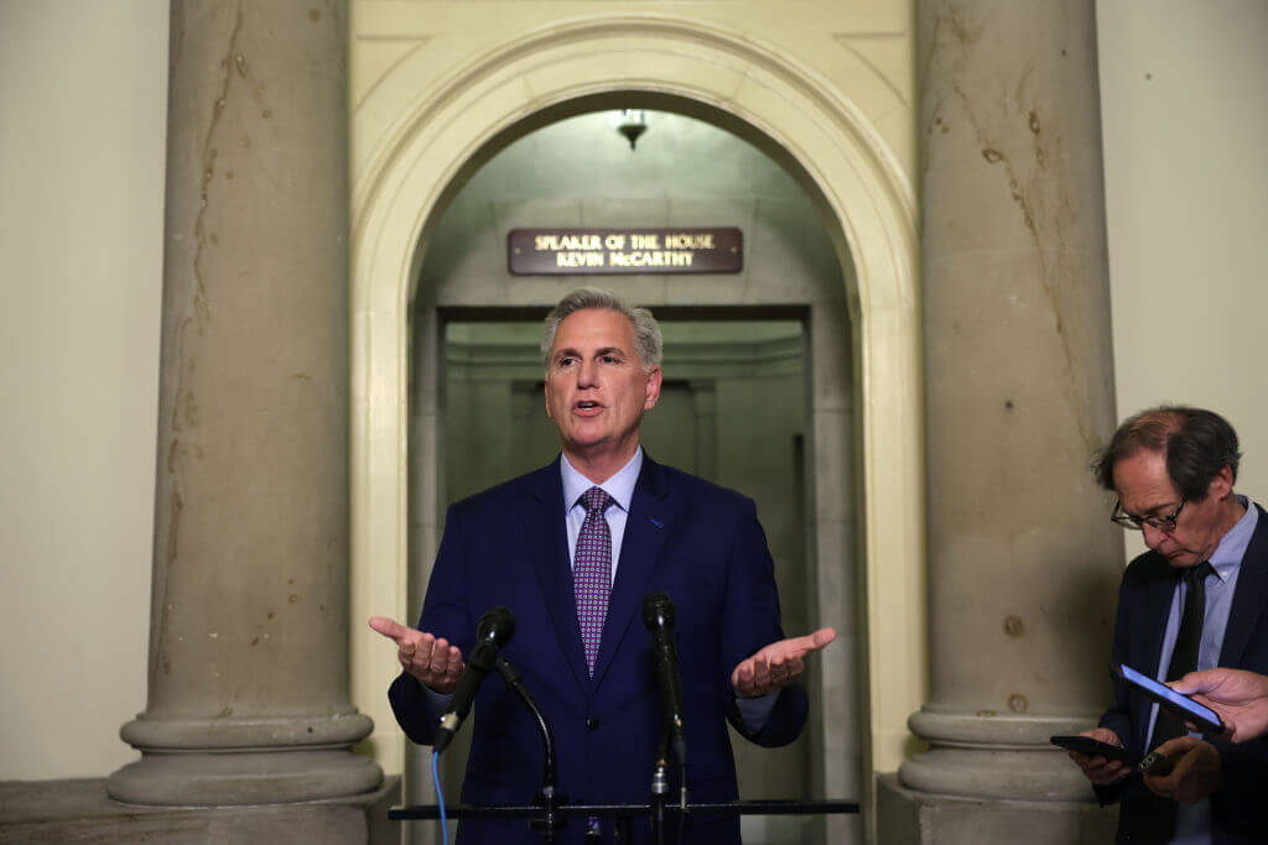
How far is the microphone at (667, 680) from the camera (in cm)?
209.6
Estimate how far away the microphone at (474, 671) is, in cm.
207.2
